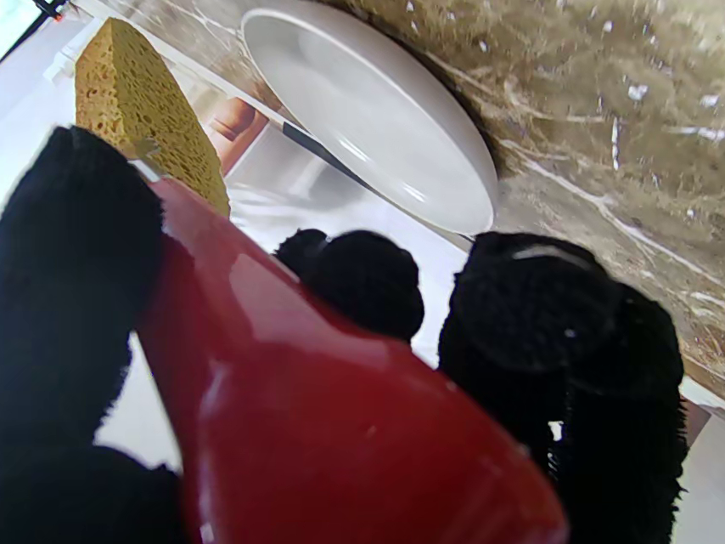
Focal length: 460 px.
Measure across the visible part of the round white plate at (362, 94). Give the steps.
Actual span ~ 21.1 cm
Opposite edges: (266, 7), (493, 216)
Apparent span = sqrt((493 - 266)**2 + (216 - 7)**2) = 309 px
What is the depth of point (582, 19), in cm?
18.4
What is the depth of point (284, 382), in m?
0.068
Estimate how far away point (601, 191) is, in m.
0.281
